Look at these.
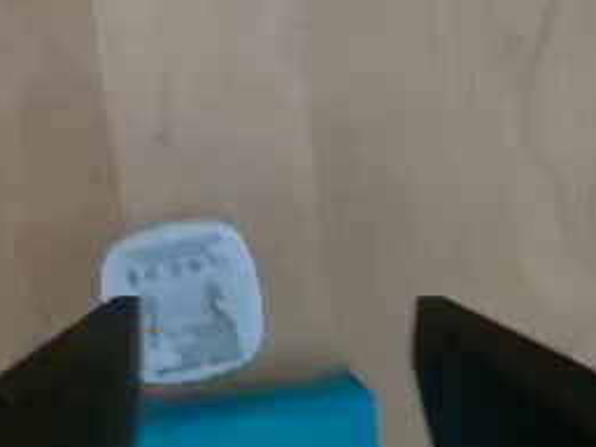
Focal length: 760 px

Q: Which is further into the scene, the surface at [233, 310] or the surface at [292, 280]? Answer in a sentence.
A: The farther one is the surface at [292, 280].
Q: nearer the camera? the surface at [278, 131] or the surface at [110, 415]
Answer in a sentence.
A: The closer one is the surface at [110, 415].
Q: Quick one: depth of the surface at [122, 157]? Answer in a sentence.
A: It's roughly 0.170 meters from the lens.
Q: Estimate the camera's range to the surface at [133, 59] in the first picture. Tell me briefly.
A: Close to 0.169 meters.
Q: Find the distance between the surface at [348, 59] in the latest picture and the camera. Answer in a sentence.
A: It's 0.179 meters away.
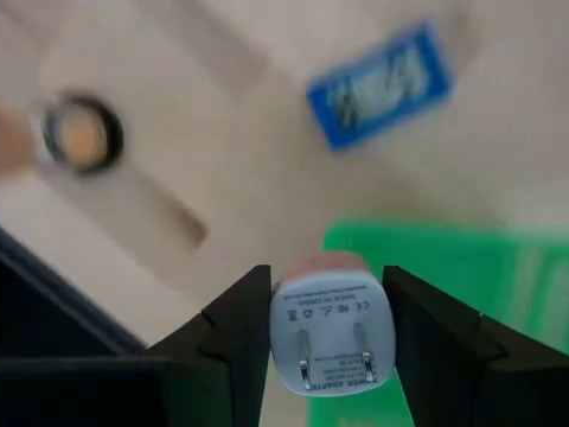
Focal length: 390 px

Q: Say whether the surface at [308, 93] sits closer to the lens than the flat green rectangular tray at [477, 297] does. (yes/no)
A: Yes.
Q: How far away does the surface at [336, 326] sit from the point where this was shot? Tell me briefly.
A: Somewhere near 0.087 meters.
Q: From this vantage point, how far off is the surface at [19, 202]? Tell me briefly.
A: 0.236 meters.
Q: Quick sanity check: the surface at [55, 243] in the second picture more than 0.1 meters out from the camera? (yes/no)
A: Yes.
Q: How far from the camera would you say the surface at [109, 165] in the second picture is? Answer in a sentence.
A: The surface at [109, 165] in the second picture sits about 0.223 meters away.
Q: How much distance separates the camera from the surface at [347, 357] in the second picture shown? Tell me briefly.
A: Roughly 0.088 meters.
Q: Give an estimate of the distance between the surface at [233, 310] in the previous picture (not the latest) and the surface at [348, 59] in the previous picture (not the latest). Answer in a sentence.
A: It's about 0.070 meters.
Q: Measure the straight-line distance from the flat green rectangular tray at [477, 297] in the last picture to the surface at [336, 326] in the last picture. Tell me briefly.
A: About 0.166 meters apart.
